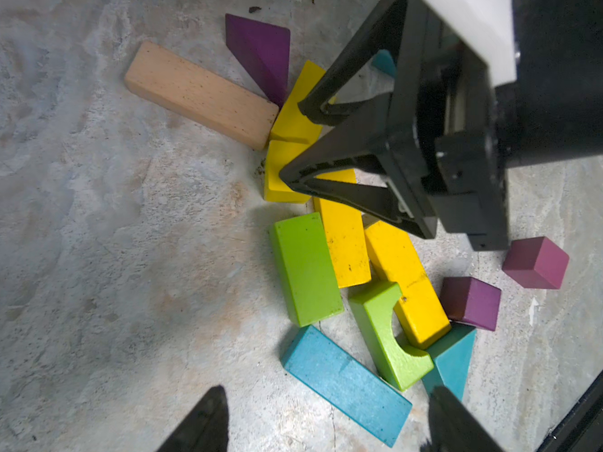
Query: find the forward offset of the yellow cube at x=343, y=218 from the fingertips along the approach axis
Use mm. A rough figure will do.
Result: Looking down the gripper's axis, the fingertips are behind the yellow cube at x=343, y=218 by 126 mm.
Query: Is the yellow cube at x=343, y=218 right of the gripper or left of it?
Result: The yellow cube at x=343, y=218 is positioned to the gripper's right.
